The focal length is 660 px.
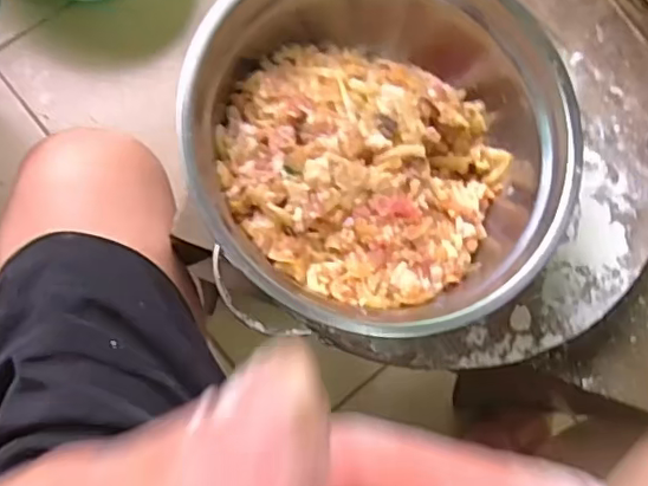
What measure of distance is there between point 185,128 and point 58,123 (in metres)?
0.569

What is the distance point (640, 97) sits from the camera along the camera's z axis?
43.5 cm

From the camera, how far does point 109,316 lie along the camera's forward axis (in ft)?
1.256

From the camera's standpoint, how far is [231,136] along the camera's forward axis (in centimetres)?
35.5

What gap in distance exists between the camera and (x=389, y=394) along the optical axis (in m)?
0.838

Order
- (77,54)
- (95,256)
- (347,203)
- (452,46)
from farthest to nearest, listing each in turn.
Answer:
(77,54) > (452,46) > (95,256) > (347,203)

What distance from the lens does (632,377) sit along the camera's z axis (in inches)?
16.91

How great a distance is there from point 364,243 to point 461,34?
0.171 metres

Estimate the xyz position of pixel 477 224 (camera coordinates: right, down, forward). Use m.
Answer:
(0.087, -0.010, 0.376)

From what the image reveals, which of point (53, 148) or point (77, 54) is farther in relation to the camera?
point (77, 54)

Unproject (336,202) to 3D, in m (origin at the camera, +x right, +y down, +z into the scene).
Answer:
(0.007, -0.020, 0.347)

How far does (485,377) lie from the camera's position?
748 mm

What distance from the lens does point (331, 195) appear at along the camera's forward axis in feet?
1.136

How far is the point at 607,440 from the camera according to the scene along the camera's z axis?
0.583 m

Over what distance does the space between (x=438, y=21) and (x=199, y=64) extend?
183 mm

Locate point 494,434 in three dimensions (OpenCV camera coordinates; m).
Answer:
(0.202, 0.228, 0.755)

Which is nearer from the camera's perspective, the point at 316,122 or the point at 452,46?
the point at 316,122

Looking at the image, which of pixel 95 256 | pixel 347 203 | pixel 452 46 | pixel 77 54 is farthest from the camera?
pixel 77 54

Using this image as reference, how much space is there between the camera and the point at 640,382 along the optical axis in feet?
1.409

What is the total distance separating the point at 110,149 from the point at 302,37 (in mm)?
141

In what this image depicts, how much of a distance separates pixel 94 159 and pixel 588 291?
318 millimetres

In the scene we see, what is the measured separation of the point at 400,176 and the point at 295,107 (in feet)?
0.220
